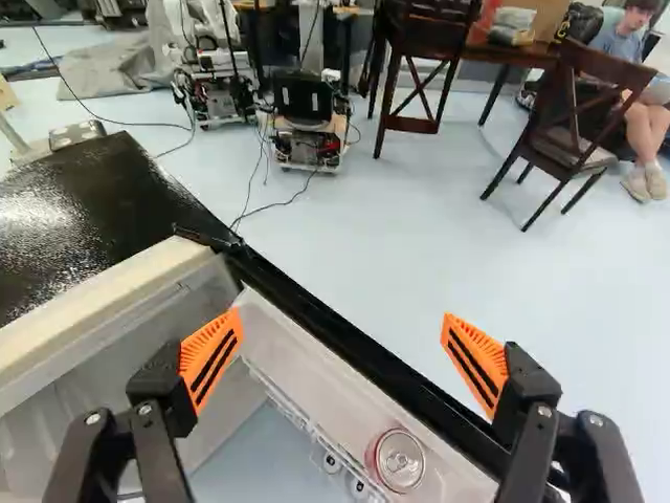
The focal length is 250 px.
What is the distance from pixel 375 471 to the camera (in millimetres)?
258

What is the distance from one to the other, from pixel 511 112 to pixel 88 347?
381.2 cm

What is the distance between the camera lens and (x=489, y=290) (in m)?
1.269

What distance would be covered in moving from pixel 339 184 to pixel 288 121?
49.9 centimetres

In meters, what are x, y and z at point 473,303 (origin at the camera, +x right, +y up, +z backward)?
(0.634, -0.205, -1.218)

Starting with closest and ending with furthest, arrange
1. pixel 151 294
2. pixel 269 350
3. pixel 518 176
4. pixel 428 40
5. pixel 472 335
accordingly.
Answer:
1. pixel 472 335
2. pixel 151 294
3. pixel 269 350
4. pixel 428 40
5. pixel 518 176

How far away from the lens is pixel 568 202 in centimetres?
164.5

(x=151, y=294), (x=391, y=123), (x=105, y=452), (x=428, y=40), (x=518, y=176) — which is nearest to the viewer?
(x=105, y=452)

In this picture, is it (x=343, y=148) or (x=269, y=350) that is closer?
(x=269, y=350)

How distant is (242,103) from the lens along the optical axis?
6.673ft

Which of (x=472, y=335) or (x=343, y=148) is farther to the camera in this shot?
(x=343, y=148)

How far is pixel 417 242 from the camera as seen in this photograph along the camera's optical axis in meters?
1.443

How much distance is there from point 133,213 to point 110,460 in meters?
0.357

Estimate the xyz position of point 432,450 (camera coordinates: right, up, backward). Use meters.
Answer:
(0.089, -0.188, -0.246)

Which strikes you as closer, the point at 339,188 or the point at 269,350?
the point at 269,350

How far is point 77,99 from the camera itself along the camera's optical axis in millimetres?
2244

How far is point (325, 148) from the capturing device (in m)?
1.604

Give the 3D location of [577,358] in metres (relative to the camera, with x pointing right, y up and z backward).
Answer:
(1.026, -0.429, -1.073)

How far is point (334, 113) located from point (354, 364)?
1.590 m

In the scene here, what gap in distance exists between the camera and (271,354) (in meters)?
0.396

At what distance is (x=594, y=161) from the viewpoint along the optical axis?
1.284 meters

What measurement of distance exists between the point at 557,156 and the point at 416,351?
4.152 feet

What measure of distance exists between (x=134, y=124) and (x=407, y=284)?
2.531m
